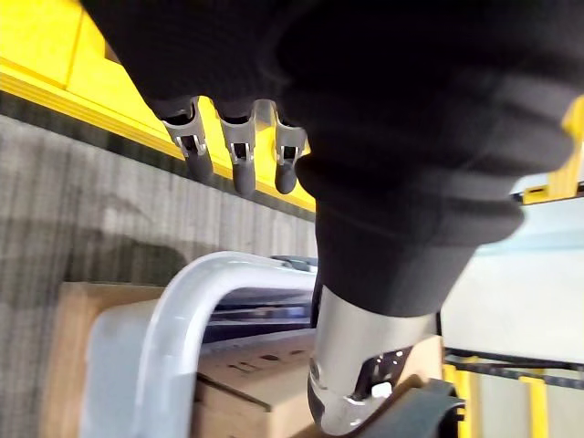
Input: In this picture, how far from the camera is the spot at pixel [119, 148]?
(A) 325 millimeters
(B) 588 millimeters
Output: (B)
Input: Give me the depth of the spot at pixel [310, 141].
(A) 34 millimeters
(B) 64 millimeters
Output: (B)
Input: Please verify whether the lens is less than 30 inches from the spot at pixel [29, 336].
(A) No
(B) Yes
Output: (B)
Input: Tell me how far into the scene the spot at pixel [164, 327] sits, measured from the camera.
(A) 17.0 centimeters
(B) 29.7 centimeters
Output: (A)
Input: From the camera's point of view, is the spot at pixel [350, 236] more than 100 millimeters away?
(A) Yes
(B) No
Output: (B)
